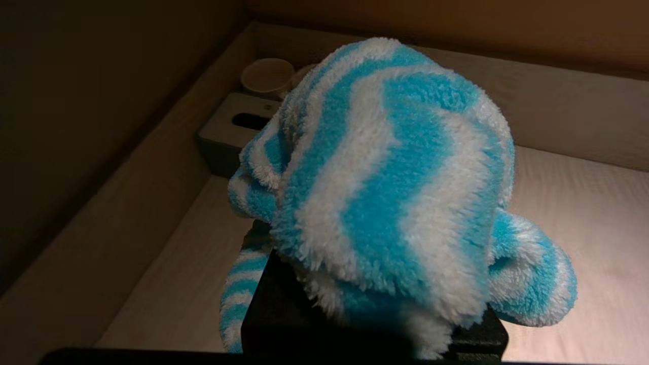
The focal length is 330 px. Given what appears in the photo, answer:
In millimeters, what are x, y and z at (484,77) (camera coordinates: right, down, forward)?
(227, -156, 468)

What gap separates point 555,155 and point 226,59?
54.7cm

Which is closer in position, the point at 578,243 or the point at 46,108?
the point at 46,108

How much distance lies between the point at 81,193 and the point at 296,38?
1.205ft

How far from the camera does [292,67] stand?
54.9cm

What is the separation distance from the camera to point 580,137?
0.495 m

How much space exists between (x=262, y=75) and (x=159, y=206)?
0.868 ft

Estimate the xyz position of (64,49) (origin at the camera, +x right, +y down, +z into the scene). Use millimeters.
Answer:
(-238, -124, 295)

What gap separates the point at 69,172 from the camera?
32.7 cm

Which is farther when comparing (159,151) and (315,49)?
(315,49)

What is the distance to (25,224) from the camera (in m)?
0.299

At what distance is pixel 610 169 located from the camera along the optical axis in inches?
20.18

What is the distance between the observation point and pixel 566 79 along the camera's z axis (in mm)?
436

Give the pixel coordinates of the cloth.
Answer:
[385, 177]

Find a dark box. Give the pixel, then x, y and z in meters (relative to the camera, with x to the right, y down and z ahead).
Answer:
(238, 126), at (-0.128, -0.087, 0.478)

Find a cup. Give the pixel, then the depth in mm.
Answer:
(267, 76), 544 mm

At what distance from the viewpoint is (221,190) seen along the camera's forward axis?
52.0 cm

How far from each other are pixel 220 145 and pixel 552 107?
1.575ft

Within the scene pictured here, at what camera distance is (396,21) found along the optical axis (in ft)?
1.513

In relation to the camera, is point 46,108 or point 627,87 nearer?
point 46,108
